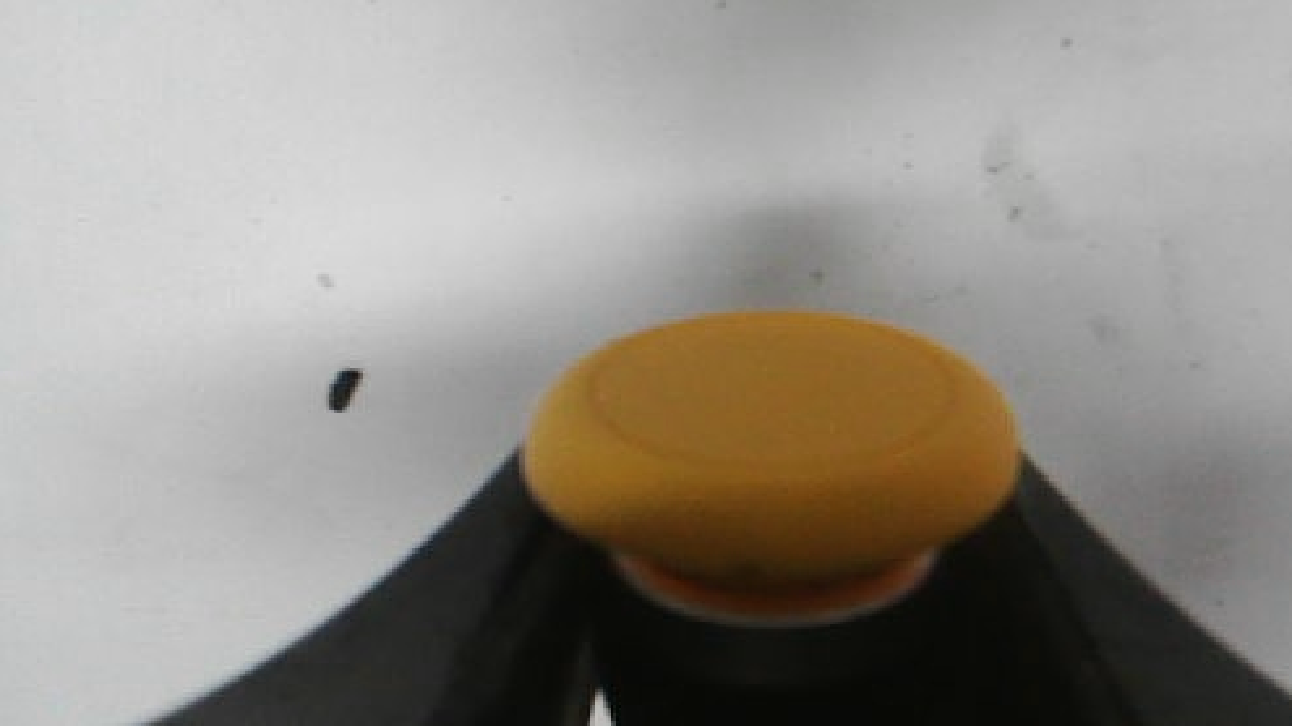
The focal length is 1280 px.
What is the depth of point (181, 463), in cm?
16.0
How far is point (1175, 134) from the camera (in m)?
0.15
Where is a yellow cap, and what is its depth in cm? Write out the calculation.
Position in the image: (771, 445)
Opposite edges: (525, 451), (1019, 451)
Size in pixels = 1019 − 525 = 494 px
Physical size ≈ 3.9 cm
Depth = focal length × physical size ÷ size in pixels = 1280 × 3.9 ÷ 494 = 10.1 cm
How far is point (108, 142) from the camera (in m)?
0.15
